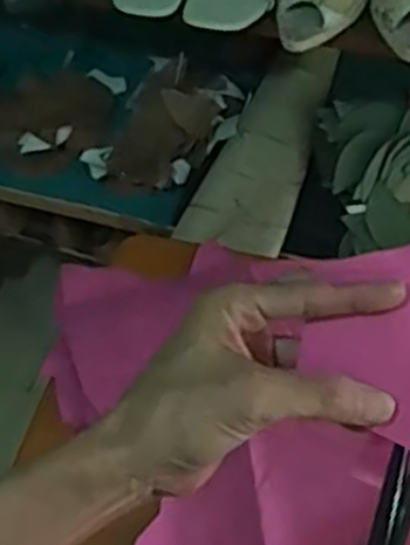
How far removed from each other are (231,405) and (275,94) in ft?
2.487

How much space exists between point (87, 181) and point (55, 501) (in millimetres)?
785

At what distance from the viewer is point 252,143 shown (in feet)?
3.522

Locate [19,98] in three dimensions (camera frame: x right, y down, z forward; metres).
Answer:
(-0.260, -0.243, 1.187)

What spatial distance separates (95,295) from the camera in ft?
3.007

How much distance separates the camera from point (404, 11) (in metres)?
0.869

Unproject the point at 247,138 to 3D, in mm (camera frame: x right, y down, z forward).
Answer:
(53, -168, 1079)

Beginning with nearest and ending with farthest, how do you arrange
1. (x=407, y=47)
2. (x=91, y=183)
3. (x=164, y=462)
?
(x=164, y=462), (x=407, y=47), (x=91, y=183)

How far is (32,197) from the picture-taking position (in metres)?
1.165

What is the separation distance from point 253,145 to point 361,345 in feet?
2.194

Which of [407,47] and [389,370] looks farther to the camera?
[407,47]

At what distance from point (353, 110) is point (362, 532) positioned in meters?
0.505

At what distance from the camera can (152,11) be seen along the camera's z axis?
3.041 feet

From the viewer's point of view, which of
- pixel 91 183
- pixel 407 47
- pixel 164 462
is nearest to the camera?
pixel 164 462

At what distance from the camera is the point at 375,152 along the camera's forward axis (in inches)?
40.90

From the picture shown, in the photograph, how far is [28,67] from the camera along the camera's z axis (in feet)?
4.012

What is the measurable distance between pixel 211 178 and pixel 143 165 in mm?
105

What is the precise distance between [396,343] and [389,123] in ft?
2.173

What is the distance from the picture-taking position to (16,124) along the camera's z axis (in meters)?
1.168

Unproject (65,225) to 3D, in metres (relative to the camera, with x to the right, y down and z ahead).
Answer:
(-0.220, -0.075, 1.353)

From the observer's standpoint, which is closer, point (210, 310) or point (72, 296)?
point (210, 310)

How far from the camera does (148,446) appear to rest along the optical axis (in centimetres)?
40.0
